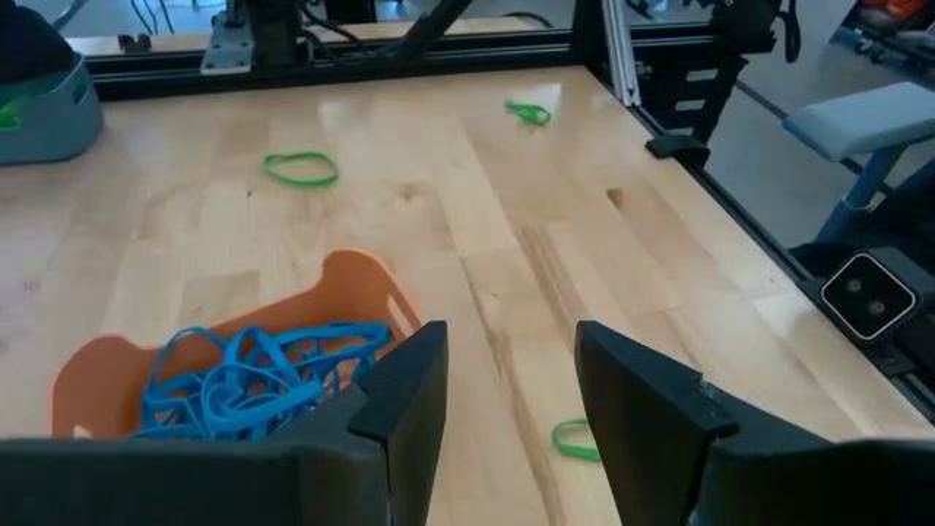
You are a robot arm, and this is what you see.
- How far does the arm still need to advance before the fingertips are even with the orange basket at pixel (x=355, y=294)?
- 15.6 cm
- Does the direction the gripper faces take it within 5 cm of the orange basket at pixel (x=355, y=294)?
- no
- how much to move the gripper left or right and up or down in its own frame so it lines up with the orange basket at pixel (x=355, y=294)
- left by 7.8 cm, then down by 5.3 cm
